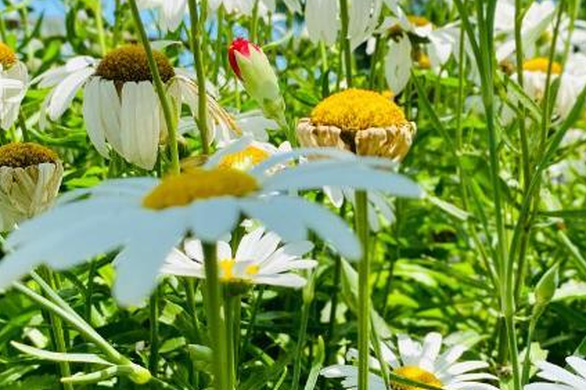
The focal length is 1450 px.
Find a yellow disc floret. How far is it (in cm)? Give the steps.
Pixel: (200, 187)
Opposite edges: (143, 199), (255, 179)
Size in the image = √((255 - 143)² + (199 - 179)²) = 114 px
Physical size ≈ 2.3 cm
Depth = focal length × physical size / size in the image = 1450 × 2.3 / 114 = 29.3 cm
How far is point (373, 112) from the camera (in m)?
0.374
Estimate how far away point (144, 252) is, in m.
0.264
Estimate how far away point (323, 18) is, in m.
0.584
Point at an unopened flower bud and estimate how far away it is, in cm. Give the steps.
Pixel: (256, 76)
Opposite edges: (234, 39), (283, 123)
Size in the image = √((283 - 234)² + (123 - 39)²) = 97 px
Physical size ≈ 2.9 cm
Depth = focal length × physical size / size in the image = 1450 × 2.9 / 97 = 43.4 cm
